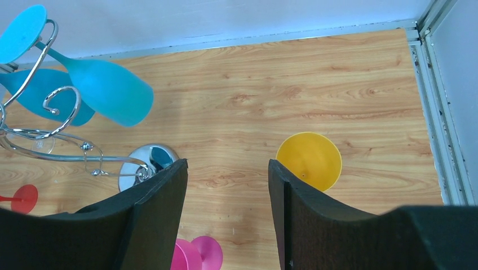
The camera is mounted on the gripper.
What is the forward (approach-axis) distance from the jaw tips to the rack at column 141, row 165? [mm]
Something like 161 mm.
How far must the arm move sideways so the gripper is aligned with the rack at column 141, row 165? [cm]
Roughly 16.9 cm left for the rack at column 141, row 165.
